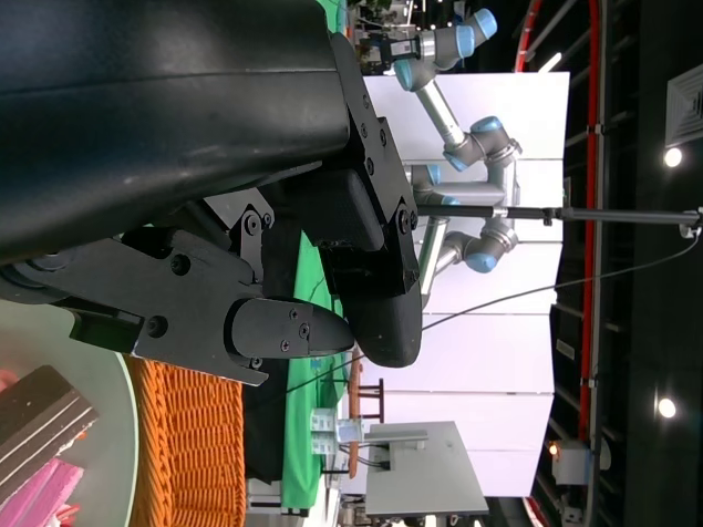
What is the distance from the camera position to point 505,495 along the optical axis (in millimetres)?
2356

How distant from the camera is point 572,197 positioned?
5175 mm

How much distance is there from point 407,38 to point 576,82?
484.9 cm

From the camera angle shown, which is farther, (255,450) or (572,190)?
(572,190)

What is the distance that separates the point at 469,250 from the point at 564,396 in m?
4.41

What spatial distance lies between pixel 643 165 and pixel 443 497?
365.7 centimetres

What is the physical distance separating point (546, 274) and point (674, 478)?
2.73 m

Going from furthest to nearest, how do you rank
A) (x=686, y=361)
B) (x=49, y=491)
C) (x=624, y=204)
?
1. (x=624, y=204)
2. (x=686, y=361)
3. (x=49, y=491)

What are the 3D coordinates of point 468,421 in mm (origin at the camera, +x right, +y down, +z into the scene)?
(615, 827, 2249)

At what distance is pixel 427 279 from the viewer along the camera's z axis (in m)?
1.59

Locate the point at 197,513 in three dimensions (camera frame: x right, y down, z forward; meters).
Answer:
(-0.166, 0.269, 0.464)

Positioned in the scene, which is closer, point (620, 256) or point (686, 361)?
point (686, 361)

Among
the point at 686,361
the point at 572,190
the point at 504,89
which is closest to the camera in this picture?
the point at 504,89

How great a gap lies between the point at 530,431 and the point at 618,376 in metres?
2.88

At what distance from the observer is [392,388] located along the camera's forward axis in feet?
7.35

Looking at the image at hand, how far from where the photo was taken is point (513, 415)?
7.282ft

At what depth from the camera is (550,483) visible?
5.37 m

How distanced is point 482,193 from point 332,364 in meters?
0.99

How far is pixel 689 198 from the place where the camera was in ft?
10.34

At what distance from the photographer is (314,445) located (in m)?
0.99

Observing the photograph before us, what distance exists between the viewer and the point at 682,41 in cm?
324.6

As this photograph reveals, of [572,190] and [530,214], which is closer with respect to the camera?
[530,214]

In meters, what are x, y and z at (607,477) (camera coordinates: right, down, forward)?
(2.747, 2.301, 4.536)
